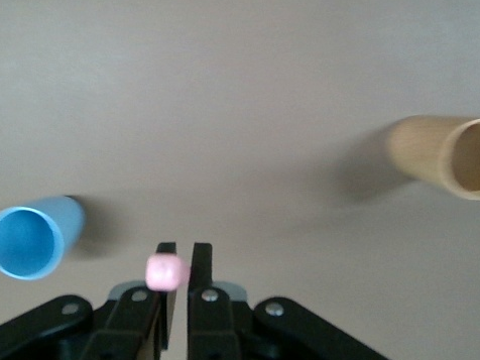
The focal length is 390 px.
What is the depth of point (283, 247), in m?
0.51
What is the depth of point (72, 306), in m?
0.11
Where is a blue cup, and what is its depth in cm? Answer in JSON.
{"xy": [29, 237], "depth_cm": 46.9}
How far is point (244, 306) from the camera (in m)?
0.12
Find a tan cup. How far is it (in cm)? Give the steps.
Pixel: (477, 158)
Endpoints: (458, 194), (459, 117)
Span in the image = √((459 − 458)² + (194 − 117)²) = 77 px
Actual span ≈ 7.5 cm
Depth = focal length × actual span / span in the image = 390 × 7.5 / 77 = 38.0 cm
